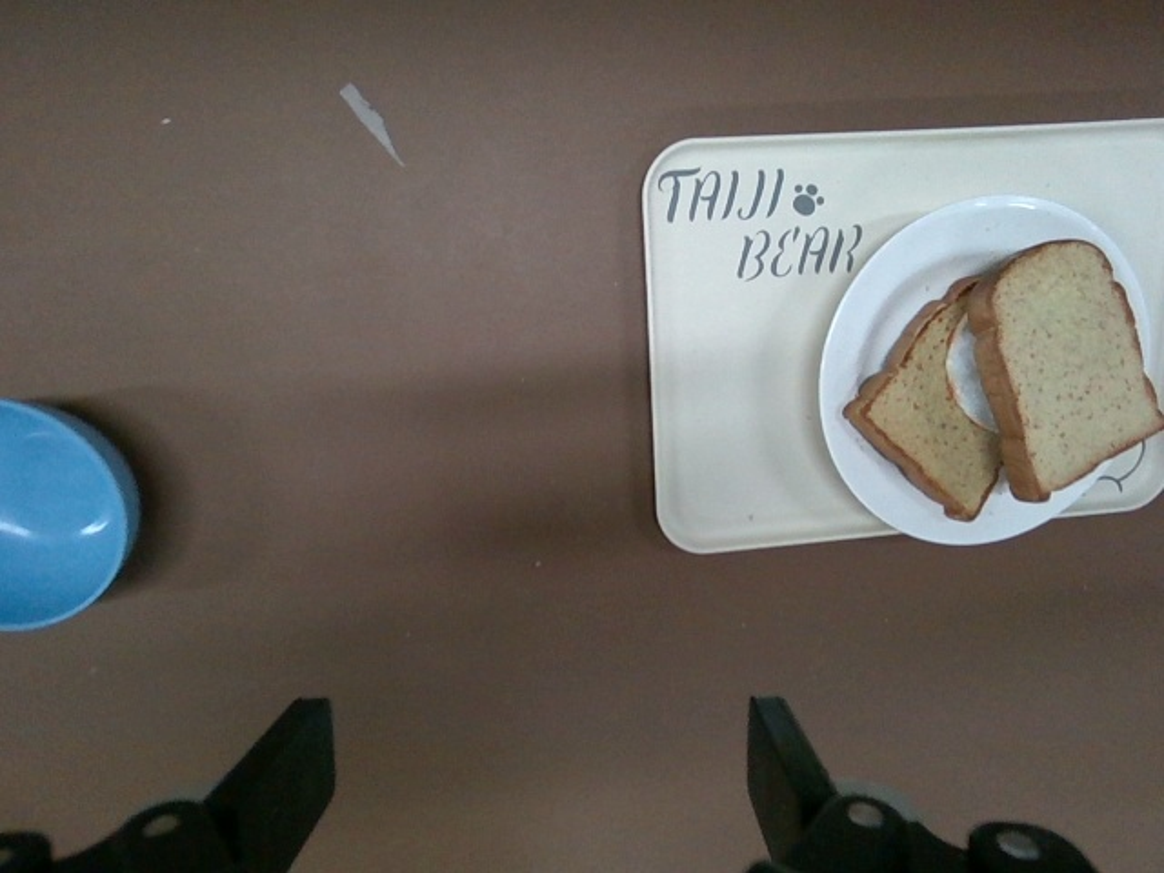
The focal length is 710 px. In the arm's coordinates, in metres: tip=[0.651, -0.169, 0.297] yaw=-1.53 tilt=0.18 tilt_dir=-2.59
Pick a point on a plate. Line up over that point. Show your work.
Plate: at (959, 240)
Going straight down, the gripper lands at: (529, 428)
Offset right in the picture: about 0.272 m
Offset up in the picture: about 0.112 m
Picture right, in the arm's axes = (cos(yaw), sin(yaw)) = (cos(-1.53), sin(-1.53)) = (0.041, -0.999)
Picture up, in the arm's axes = (-sin(yaw), cos(yaw)) = (0.999, 0.041)
Move = offset right * picture right + offset up * picture up = 0.272 * (0.041, -0.999) + 0.112 * (0.999, 0.041) = (0.123, -0.267) m
Goal = tip + move = (0.651, -0.169) + (0.123, -0.267) = (0.774, -0.436) m
Distance to move = sqrt(0.123^2 + (-0.267)^2) = 0.294 m
Lined up already (within 0.02 m)? 0.294 >= 0.02, so no
